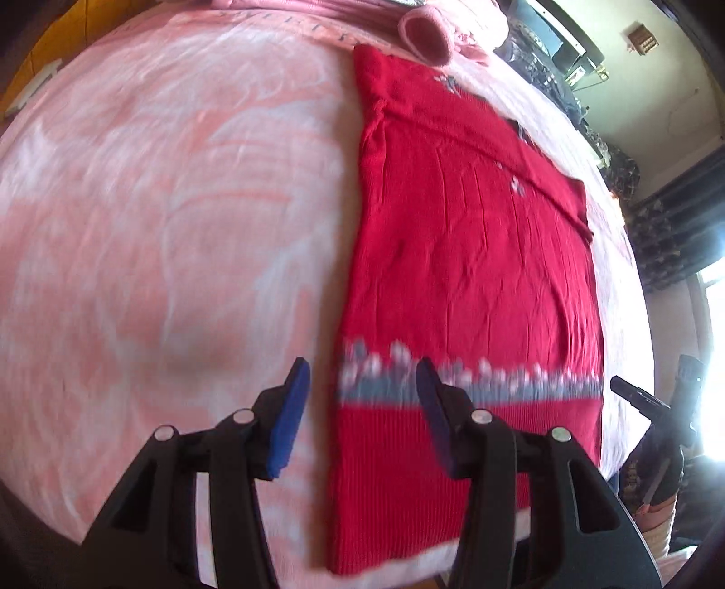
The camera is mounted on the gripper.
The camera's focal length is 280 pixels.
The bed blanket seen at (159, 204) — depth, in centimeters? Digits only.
12.5

